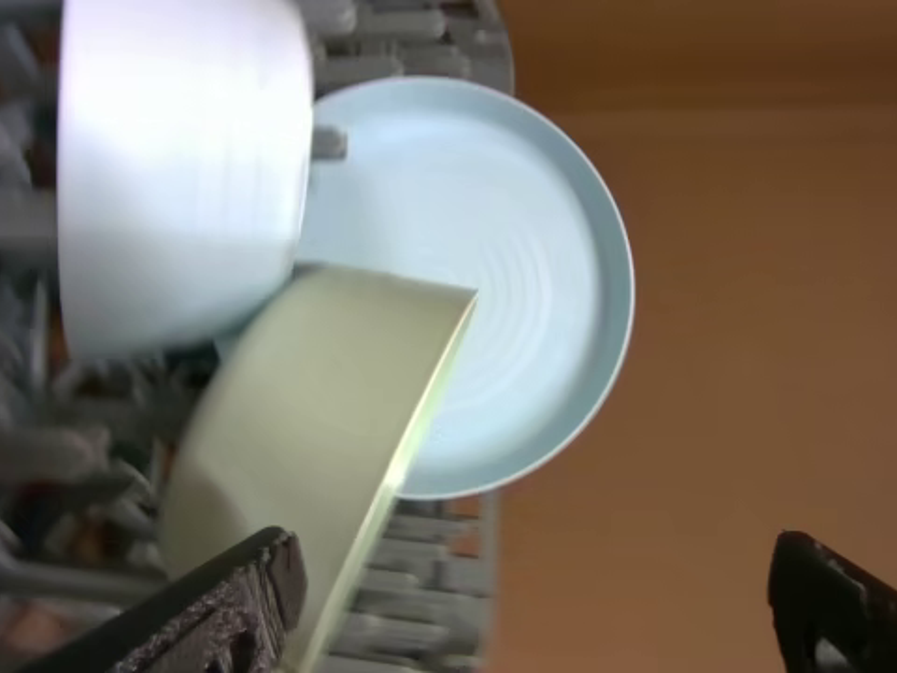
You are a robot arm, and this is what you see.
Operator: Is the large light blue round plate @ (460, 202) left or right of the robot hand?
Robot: left
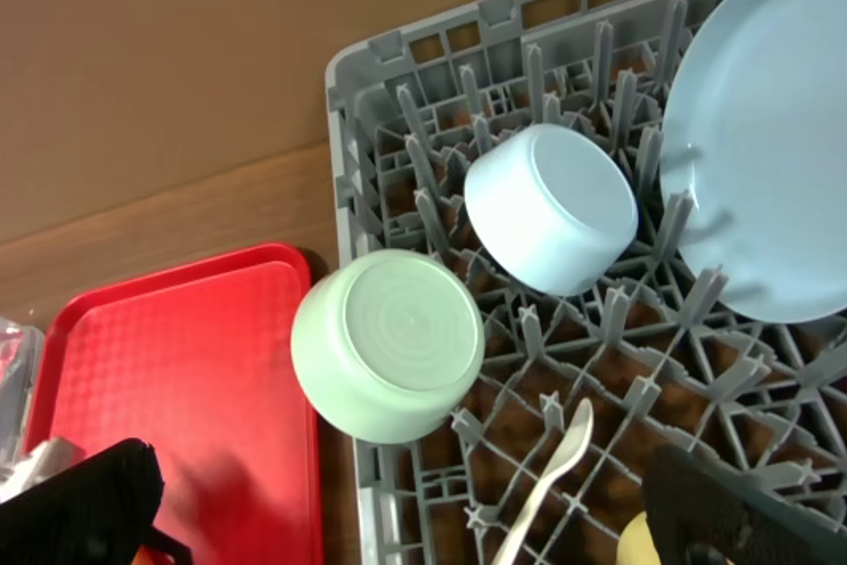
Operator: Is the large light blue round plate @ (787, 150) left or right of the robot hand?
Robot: right
